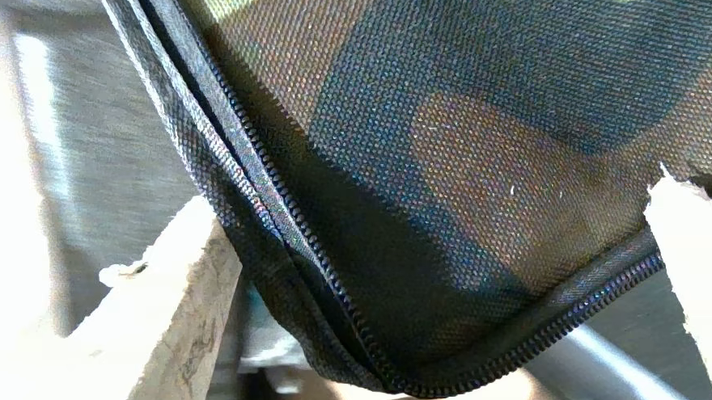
Where along the depth axis is the point at x=53, y=33, counting from the camera? Roughly is fine.
~21 inches

distance camera the point at x=95, y=248
Roughly is fine.
~25 inches

what depth is the point at x=59, y=141 at
Roughly is fine.
~23 inches

Estimate depth: the point at x=39, y=161. Roughly is fine.
~23 inches

Find the distance between the point at x=133, y=195 and the camera. Roughly is fine.
~25 inches

Give the depth of the point at x=9, y=254 relative to the camera. Roughly is fine.
~23 inches

What is the true 3D distance from the point at x=133, y=195 to the point at x=59, y=141? Roughly is fine.
~4 inches

